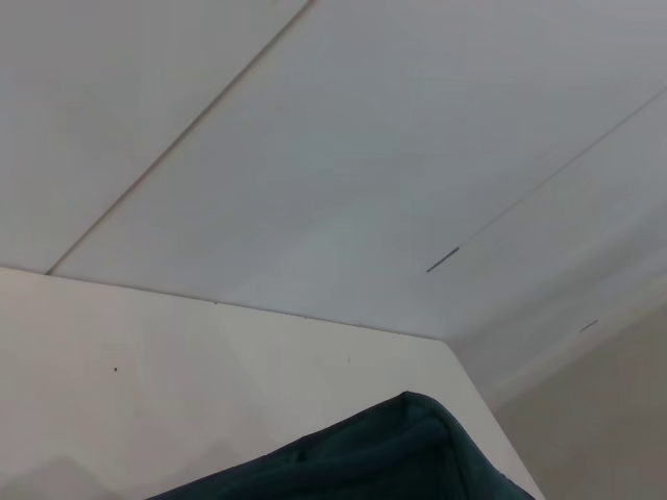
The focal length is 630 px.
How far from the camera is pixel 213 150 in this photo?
373mm

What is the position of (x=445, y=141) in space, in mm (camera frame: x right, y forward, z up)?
(88, 473, 84)

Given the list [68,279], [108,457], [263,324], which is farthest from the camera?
[263,324]

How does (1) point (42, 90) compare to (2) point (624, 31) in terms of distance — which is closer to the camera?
(1) point (42, 90)

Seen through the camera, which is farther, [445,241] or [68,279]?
[445,241]

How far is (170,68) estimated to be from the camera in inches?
12.30

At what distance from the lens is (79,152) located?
0.332 m

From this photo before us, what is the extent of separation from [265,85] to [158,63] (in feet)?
0.204

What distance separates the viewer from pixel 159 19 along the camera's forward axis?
0.289 m

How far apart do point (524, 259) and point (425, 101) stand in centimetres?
40.4

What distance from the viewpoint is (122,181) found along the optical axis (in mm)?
363

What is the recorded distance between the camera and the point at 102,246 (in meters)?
0.404

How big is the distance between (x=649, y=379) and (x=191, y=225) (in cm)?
132.7

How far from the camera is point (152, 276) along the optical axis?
1.501 ft

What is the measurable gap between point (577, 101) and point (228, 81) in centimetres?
30.7

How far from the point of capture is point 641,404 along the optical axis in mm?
1433

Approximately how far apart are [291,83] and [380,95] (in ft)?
0.223

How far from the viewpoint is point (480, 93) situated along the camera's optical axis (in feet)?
1.451

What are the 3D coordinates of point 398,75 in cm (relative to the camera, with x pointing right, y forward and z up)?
(4.4, 39.0, 10.9)

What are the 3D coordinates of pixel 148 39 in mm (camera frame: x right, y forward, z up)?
(-82, 294, 99)

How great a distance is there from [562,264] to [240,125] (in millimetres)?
605

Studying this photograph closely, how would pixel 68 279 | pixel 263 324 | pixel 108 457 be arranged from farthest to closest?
pixel 263 324 → pixel 68 279 → pixel 108 457

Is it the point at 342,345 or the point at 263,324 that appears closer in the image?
the point at 263,324
